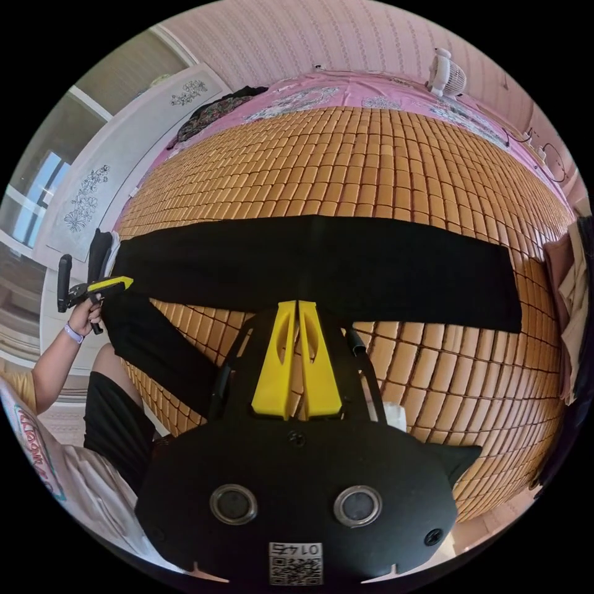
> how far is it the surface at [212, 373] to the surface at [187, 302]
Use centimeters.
10.2
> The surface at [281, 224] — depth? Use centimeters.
18.9
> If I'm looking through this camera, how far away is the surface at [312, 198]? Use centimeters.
18.9
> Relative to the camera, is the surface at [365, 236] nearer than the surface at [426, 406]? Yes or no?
No.
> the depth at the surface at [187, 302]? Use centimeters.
20.7
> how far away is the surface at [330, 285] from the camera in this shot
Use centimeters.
15.4
